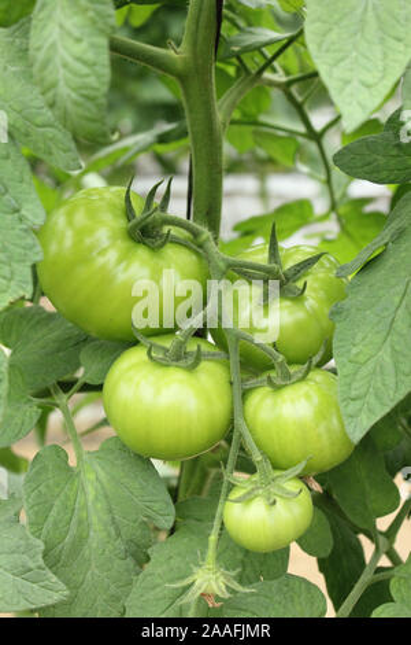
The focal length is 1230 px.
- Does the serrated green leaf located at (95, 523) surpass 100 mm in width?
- No.
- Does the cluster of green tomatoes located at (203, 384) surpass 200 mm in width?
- No.
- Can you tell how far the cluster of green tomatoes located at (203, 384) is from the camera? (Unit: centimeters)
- Along the camera's viewing axis, the cluster of green tomatoes located at (203, 384) is 57.2 cm out.
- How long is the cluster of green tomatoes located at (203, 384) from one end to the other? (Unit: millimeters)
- Along its longest axis, the cluster of green tomatoes located at (203, 384) measures 190 mm.
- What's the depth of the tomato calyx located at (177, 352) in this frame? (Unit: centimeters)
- The tomato calyx located at (177, 352) is at a depth of 57.8 cm.
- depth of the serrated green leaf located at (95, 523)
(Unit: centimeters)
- Looking through the camera, the serrated green leaf located at (95, 523) is about 60.4 cm away.
